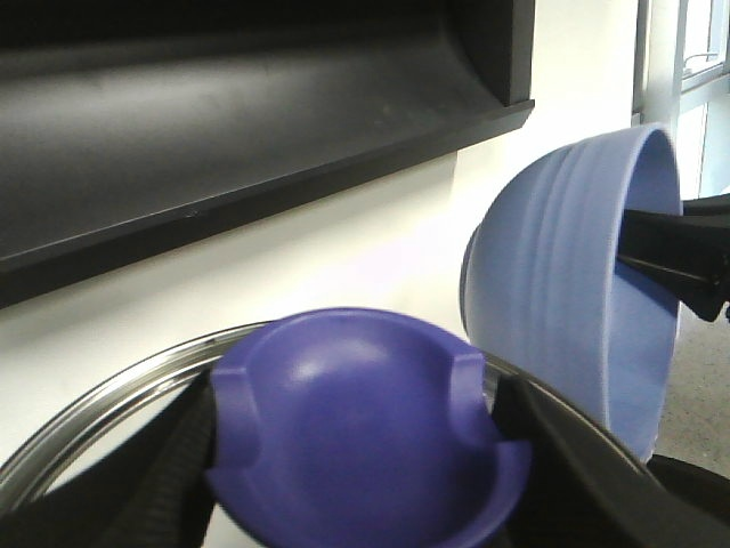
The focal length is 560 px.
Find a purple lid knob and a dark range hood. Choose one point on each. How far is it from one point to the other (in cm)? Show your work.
Purple lid knob: pixel (361, 440), depth ≈ 10.0 cm
Dark range hood: pixel (165, 125), depth ≈ 28.6 cm
Offset in the image plane ≈ 14.0 cm
Depth offset = 28.6 - 10.0 = 18.6 cm
Distance = √(offset in the image plane² + depth offset²) = √(14.0² + 18.6²) = 23.3 cm
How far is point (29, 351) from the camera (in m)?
0.296
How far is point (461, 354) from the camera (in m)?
0.108
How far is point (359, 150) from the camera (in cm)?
35.3
